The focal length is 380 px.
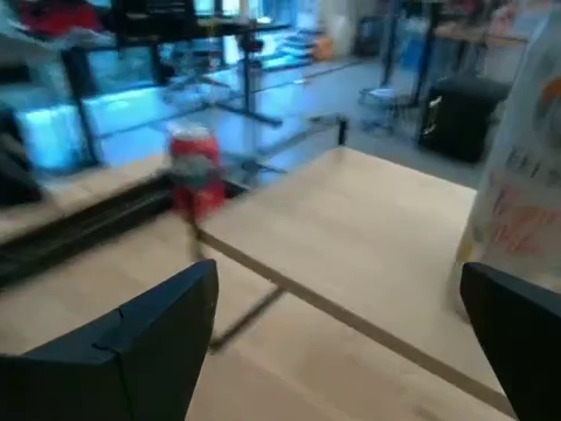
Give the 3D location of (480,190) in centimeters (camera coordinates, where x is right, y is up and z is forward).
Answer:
(9.9, 1.0, 17.9)

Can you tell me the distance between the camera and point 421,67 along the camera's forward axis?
10.302 ft

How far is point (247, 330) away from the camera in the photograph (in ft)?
1.256

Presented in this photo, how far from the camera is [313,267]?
24.4cm

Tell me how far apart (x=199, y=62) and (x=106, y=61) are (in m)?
0.791

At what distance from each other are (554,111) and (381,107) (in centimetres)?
383.0

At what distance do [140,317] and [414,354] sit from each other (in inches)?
6.44

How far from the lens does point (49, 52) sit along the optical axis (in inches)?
31.08

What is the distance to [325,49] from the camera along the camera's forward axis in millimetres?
5302

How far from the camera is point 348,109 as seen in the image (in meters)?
3.643

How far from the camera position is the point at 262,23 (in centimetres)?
271.9

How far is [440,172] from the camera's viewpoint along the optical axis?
8.520ft

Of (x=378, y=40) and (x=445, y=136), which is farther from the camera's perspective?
(x=378, y=40)

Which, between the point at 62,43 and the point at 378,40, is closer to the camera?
the point at 62,43

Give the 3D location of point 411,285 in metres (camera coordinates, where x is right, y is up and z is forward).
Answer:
(0.082, -0.047, 0.229)

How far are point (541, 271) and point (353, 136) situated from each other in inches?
119.43

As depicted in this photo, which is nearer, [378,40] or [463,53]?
[463,53]

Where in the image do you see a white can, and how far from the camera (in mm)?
[546, 164], 141 mm
